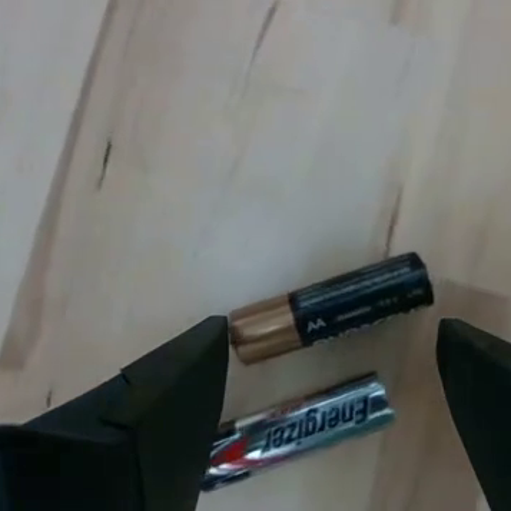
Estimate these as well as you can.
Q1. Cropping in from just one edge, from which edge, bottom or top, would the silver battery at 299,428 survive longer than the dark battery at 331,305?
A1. top

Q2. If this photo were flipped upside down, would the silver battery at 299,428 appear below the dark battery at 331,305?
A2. no

